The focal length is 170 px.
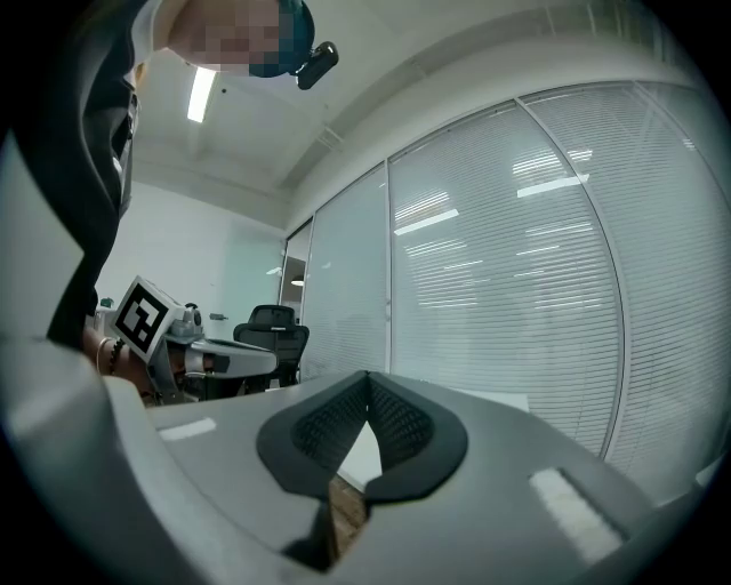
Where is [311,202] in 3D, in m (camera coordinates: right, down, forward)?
(-0.753, -1.145, 2.117)

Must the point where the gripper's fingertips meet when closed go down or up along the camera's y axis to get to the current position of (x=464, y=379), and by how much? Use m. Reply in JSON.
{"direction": "down", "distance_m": 0.365}

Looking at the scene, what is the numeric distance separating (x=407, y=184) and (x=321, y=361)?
1545mm

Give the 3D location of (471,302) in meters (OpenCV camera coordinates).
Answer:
(0.475, 0.064, 0.723)

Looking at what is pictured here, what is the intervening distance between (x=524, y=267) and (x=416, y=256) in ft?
1.803

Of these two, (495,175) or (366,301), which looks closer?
(495,175)

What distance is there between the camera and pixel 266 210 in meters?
2.438

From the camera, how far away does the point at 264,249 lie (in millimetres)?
2361

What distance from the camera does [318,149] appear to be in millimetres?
2105

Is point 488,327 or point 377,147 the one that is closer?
point 488,327

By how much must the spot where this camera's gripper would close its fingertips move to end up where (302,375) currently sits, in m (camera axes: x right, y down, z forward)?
(-0.657, 0.831, 1.480)

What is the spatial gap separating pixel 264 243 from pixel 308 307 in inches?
58.88

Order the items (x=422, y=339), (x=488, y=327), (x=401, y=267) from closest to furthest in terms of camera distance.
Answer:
(x=488, y=327) → (x=422, y=339) → (x=401, y=267)

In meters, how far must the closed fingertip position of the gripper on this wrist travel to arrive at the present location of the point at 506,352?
0.780

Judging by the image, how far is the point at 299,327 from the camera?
1203mm

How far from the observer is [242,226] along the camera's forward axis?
2.142m

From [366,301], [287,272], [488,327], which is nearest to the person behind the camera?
[488,327]

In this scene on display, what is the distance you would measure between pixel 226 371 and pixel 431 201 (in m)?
1.139

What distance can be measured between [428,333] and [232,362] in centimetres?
83.9

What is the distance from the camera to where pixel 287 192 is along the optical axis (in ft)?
8.945

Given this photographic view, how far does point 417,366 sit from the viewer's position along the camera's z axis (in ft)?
2.772

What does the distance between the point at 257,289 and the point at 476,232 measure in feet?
8.507

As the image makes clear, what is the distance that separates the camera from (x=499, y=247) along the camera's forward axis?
661 mm

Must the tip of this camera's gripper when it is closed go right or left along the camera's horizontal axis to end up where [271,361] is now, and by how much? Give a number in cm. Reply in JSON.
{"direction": "left", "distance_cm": 11.0}

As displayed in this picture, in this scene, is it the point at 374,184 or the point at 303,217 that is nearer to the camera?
the point at 374,184

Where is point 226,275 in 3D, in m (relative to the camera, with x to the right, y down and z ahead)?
(-1.881, -0.166, 1.936)

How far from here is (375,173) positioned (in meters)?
1.338
